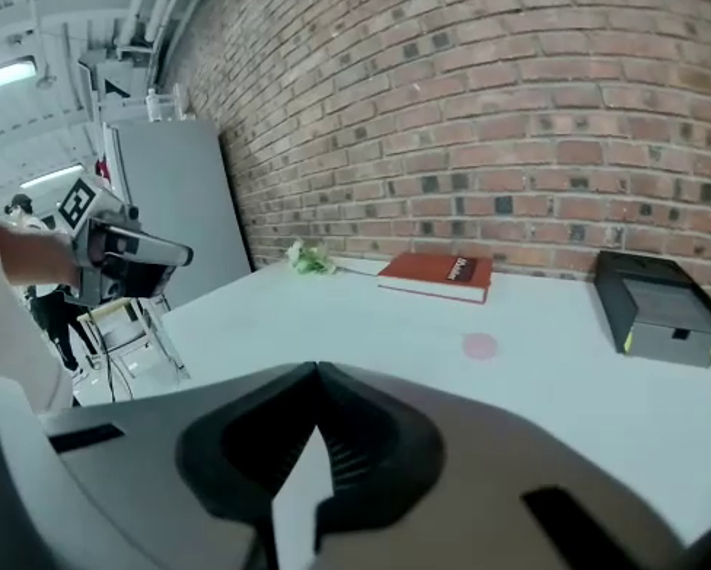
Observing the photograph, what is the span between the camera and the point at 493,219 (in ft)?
1.60

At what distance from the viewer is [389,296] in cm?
51.8

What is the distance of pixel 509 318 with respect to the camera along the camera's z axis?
376mm

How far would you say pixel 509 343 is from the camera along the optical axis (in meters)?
0.33

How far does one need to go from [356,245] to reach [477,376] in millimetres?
571

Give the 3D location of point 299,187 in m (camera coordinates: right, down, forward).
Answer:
(-0.216, -0.384, 0.791)

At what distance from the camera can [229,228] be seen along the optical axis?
1017 millimetres

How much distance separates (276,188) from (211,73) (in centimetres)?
89.3

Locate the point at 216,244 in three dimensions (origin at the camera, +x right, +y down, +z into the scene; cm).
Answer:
(-70.9, -19.9, 97.3)

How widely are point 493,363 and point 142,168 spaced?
4.270 ft

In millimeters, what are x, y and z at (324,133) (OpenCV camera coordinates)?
(-92, -499, 620)

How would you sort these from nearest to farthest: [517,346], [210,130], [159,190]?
[517,346]
[159,190]
[210,130]

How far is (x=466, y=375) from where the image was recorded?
11.52 inches

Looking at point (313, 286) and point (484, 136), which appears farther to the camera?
point (313, 286)

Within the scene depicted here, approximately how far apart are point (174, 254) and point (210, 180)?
3.204 ft

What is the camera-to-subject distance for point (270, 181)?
87.0cm

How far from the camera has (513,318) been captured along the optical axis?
37.3 cm

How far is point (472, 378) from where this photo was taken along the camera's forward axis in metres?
0.29

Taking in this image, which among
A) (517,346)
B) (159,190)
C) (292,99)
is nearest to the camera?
(517,346)

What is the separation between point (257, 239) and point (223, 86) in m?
0.88

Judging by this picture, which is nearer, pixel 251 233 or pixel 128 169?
pixel 128 169

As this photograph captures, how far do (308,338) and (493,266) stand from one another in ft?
1.60

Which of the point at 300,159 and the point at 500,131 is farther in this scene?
the point at 300,159
